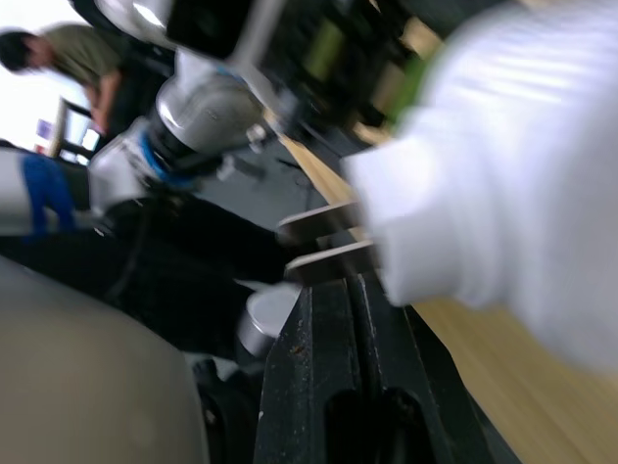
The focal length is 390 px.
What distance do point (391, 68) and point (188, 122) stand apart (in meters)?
0.161

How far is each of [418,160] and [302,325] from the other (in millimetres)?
35

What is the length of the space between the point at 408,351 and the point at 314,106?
0.100 m

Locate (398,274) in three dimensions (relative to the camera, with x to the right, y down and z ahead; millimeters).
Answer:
(14, 7, 60)

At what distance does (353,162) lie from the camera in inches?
2.58

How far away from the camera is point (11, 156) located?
0.278 m

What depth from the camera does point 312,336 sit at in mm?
65

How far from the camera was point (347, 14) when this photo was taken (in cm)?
12.7

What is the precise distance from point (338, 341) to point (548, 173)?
0.134 feet

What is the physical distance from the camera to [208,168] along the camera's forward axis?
29.7 cm

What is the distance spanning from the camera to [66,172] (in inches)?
11.62

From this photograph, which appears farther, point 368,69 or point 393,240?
point 368,69

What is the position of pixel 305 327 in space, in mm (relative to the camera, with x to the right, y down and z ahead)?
(-1, 17, 68)

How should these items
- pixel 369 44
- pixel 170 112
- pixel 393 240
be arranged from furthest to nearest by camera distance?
pixel 170 112 → pixel 369 44 → pixel 393 240

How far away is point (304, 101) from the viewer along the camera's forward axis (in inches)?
5.38

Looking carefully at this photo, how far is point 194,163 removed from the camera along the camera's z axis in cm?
28.7

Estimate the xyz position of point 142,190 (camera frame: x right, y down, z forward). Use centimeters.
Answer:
(-13.5, -3.4, 31.0)

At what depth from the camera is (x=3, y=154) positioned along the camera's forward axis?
0.913 ft

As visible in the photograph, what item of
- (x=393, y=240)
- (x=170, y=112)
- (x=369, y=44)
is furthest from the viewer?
(x=170, y=112)

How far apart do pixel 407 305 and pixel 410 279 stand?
0.013m

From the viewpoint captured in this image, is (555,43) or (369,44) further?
(369,44)

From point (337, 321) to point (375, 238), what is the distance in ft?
0.056

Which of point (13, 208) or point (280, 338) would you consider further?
point (13, 208)
